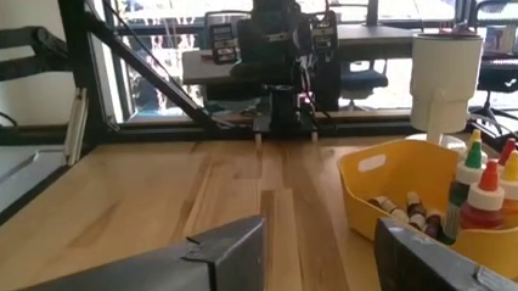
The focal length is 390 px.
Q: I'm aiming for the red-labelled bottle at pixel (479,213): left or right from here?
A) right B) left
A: A) right
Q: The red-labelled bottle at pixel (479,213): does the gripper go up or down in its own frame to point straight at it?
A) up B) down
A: B) down
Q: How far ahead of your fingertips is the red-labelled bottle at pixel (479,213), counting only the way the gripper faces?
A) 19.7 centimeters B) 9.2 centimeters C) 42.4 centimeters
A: A) 19.7 centimeters
